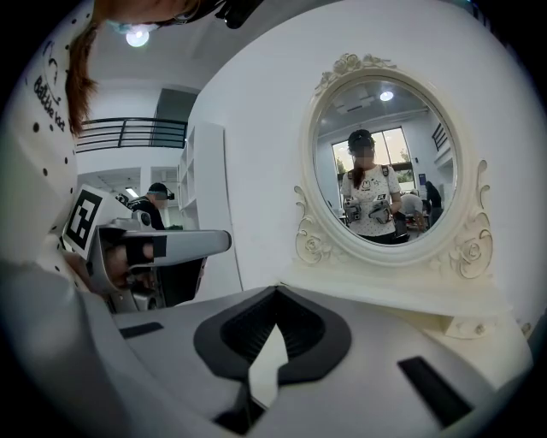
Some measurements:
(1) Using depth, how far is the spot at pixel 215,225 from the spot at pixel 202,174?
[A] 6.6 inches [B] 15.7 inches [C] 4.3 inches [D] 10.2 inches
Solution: [B] 15.7 inches
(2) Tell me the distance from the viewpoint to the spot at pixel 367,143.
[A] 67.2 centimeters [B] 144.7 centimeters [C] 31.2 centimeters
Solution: [C] 31.2 centimeters
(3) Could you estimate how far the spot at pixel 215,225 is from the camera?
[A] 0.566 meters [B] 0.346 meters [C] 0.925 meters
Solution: [C] 0.925 meters
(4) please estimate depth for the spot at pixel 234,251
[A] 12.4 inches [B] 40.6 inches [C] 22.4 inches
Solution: [B] 40.6 inches
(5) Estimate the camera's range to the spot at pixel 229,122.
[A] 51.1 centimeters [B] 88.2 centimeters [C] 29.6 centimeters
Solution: [B] 88.2 centimeters
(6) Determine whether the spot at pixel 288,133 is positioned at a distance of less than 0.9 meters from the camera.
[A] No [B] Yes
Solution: [B] Yes
